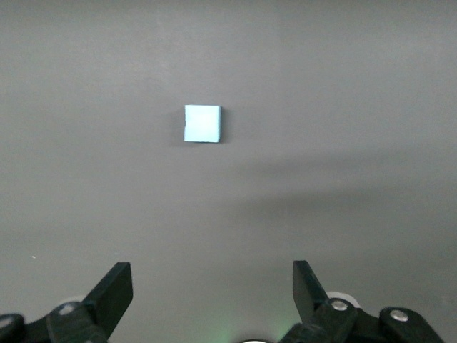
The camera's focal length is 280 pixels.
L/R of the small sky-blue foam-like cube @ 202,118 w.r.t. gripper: Left
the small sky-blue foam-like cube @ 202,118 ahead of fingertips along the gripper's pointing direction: 0.350 metres
